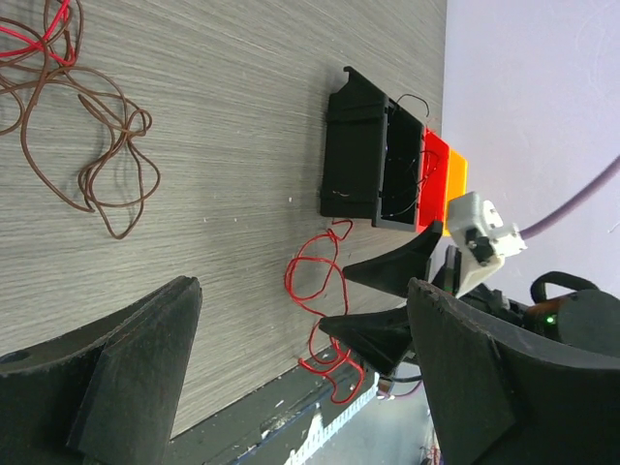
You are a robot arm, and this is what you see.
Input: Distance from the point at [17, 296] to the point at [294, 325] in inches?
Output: The 3D distance between the point at [294, 325] and the point at [17, 296] comes to 10.6 inches.
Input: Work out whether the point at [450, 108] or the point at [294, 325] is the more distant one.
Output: Of the point at [450, 108] and the point at [294, 325], the one with the larger depth is the point at [450, 108].
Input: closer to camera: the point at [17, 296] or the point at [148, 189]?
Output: Looking at the point at [17, 296] and the point at [148, 189], what sits nearer the lens is the point at [17, 296].
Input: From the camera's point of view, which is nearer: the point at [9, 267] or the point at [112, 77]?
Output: Comparing the point at [9, 267] and the point at [112, 77], the smaller distance from the camera belongs to the point at [9, 267].
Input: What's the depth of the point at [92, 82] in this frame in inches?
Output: Seen from the camera, the point at [92, 82] lies at a depth of 9.2 inches.
